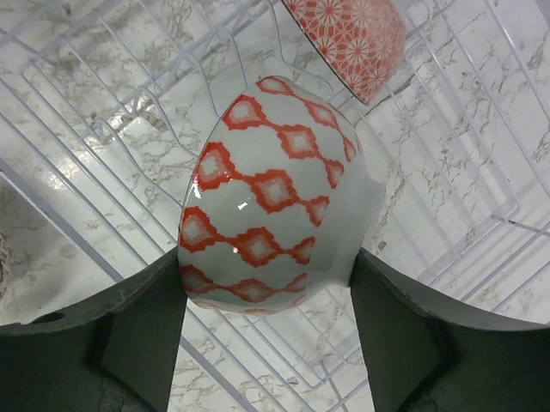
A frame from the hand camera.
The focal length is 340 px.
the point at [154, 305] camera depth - 0.102 m
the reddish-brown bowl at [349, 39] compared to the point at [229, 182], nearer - the point at [229, 182]
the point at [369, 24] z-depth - 0.178 m
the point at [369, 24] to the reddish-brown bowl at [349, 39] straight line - 0.013 m
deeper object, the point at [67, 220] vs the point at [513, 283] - the point at [513, 283]
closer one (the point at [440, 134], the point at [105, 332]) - the point at [105, 332]
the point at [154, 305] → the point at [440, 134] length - 0.314 m
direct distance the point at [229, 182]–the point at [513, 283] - 0.385 m
